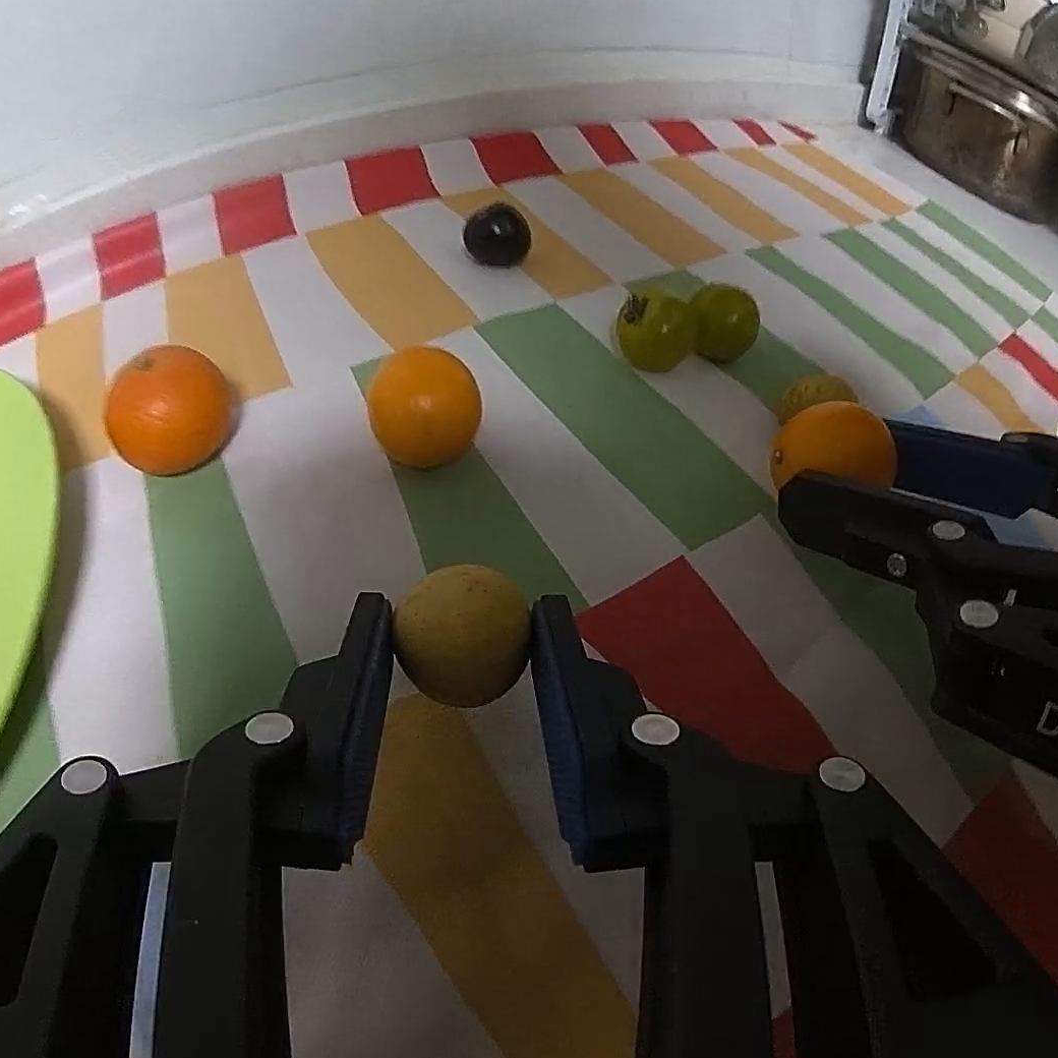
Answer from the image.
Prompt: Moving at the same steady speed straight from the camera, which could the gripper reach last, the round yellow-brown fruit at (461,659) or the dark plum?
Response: the dark plum

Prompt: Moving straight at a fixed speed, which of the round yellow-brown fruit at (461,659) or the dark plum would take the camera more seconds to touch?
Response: the dark plum

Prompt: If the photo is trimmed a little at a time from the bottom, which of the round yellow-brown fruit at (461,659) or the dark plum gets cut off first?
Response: the round yellow-brown fruit

